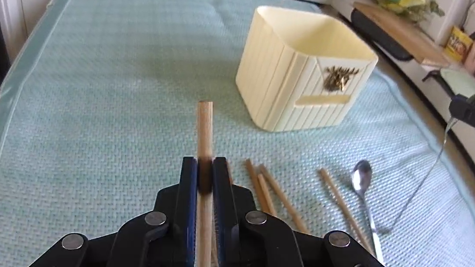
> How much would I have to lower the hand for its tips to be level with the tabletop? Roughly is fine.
Approx. 5 inches.
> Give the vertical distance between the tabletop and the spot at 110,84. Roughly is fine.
Approx. 0 inches.
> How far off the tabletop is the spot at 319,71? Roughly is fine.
Approx. 4 inches.
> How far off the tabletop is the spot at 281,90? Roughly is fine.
Approx. 3 inches.
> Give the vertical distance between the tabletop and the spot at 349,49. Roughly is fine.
Approx. 4 inches.
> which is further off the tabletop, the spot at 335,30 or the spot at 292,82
The spot at 335,30.
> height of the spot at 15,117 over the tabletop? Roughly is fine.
Approx. 0 inches.
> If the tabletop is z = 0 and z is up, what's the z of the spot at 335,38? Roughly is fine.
Approx. 4 inches.
